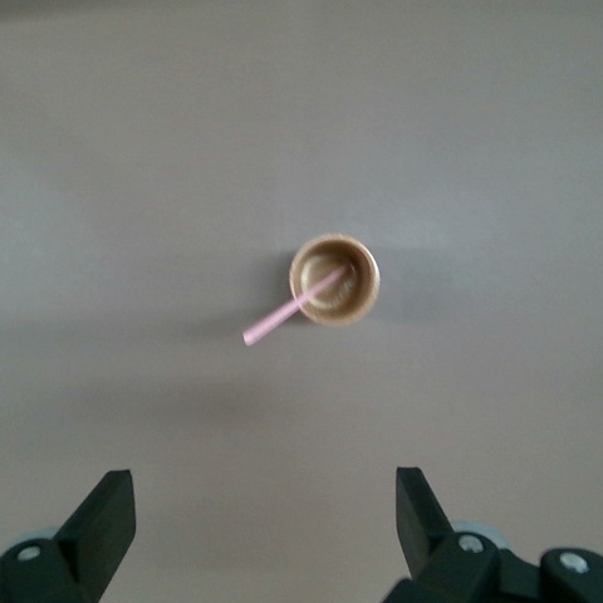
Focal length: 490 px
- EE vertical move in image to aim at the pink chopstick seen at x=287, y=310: up
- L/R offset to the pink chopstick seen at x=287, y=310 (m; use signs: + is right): 0.005
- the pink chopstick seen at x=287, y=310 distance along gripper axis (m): 0.271
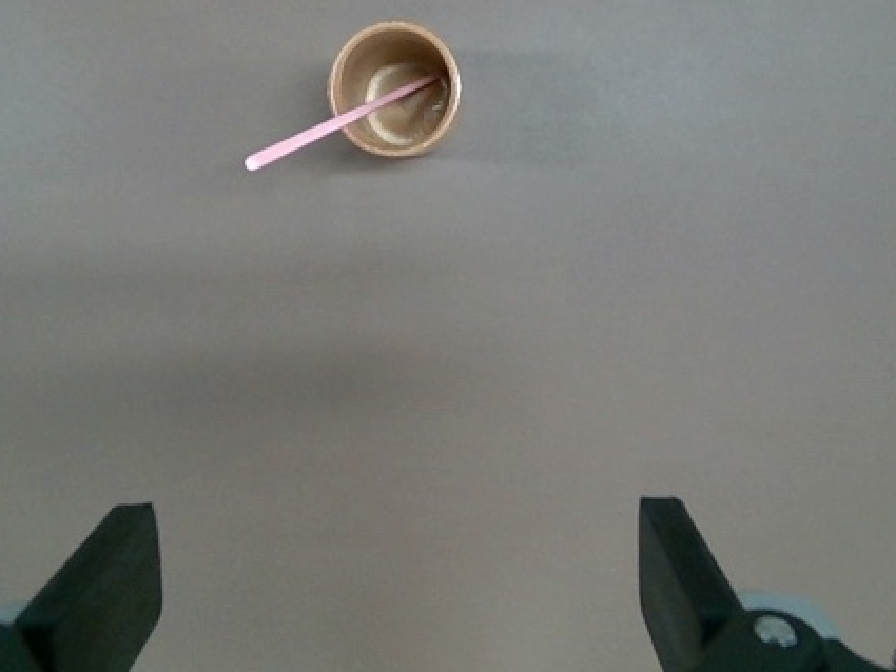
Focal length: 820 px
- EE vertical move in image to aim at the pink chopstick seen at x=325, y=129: up
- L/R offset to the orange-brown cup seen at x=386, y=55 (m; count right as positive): -0.031
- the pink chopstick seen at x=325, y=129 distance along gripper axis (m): 0.323
